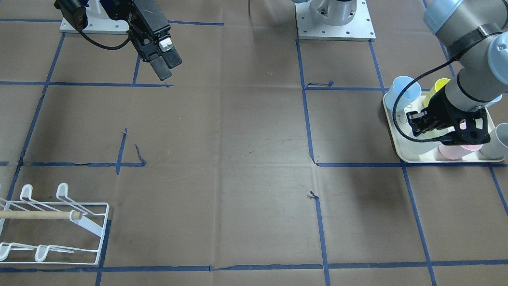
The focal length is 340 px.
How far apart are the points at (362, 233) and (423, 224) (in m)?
0.154
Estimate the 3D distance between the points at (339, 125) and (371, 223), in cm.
26.6
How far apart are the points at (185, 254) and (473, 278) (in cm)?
64.2
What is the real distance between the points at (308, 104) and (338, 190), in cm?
25.4
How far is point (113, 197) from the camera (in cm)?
80.0
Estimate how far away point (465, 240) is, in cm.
78.9
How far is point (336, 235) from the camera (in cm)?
77.9
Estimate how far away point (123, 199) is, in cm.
80.0
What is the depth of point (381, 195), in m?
0.834
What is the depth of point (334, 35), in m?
1.081
